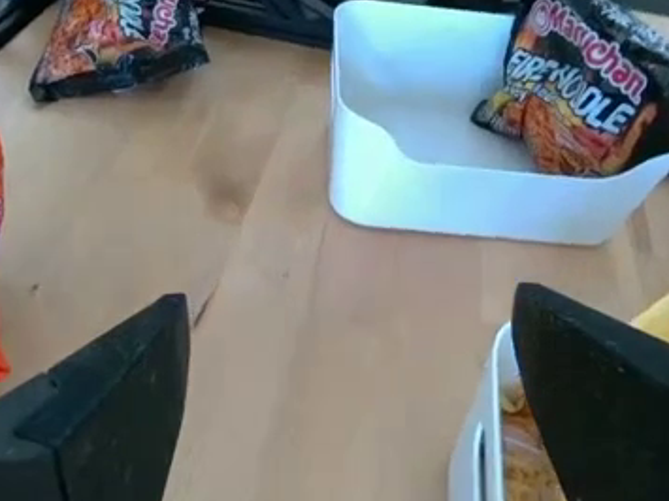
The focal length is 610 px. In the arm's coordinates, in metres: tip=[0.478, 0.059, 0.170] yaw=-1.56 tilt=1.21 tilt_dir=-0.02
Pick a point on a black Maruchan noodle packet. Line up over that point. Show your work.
Black Maruchan noodle packet: at (123, 44)
Spot straight below the gripper: below the picture
Gap right in the picture ≈ -0.113 m
Gap up in the picture ≈ 0.330 m
Picture right, in the arm's axes = (cos(yaw), sin(yaw)) = (cos(-1.56), sin(-1.56)) = (0.011, -1.000)
Picture up, in the arm's axes = (-sin(yaw), cos(yaw)) = (1.000, 0.011)
Move = gap right * picture right + gap up * picture up = -0.113 * (0.011, -1.000) + 0.330 * (1.000, 0.011) = (0.329, 0.117) m
New position = tip + move = (0.478, 0.059) + (0.329, 0.117) = (0.807, 0.176) m
Distance to move = sqrt(0.329^2 + 0.117^2) = 0.349 m
Lined up before moving (within 0.02 m)? 0.349 >= 0.02, so no
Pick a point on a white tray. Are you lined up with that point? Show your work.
White tray: at (428, 176)
Spot straight below the gripper: below the picture
Gap right in the picture ≈ 0.078 m
Gap up in the picture ≈ 0.196 m
Picture right, in the arm's axes = (cos(yaw), sin(yaw)) = (cos(-1.56), sin(-1.56)) = (0.011, -1.000)
Picture up, in the arm's axes = (-sin(yaw), cos(yaw)) = (1.000, 0.011)
Move = gap right * picture right + gap up * picture up = 0.078 * (0.011, -1.000) + 0.196 * (1.000, 0.011) = (0.197, -0.076) m
New position = tip + move = (0.478, 0.059) + (0.197, -0.076) = (0.675, -0.017) m
Distance to move = sqrt(0.197^2 + (-0.076)^2) = 0.211 m
Lined up (within 0.02 m)? 0.211 >= 0.02, so no
